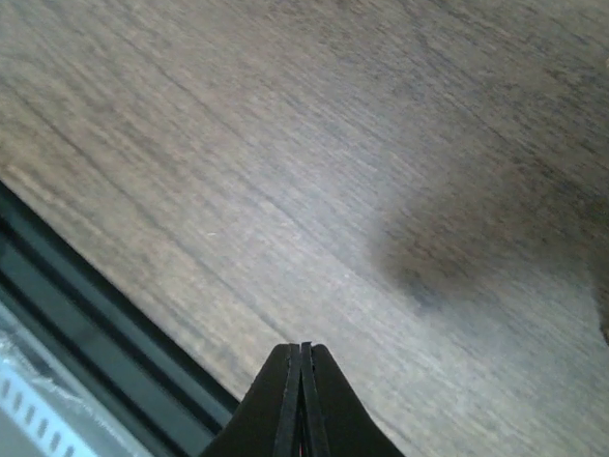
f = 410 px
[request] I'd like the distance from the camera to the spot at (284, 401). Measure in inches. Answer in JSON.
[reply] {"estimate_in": 2.7}
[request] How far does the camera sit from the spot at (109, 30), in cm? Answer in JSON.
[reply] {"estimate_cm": 14.9}
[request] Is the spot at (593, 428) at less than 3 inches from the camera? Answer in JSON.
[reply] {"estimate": false}
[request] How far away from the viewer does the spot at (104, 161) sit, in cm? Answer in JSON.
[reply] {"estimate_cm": 16.6}
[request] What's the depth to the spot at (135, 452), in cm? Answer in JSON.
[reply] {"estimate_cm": 20.0}
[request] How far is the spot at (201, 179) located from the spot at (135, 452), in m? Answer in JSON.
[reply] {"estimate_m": 0.148}
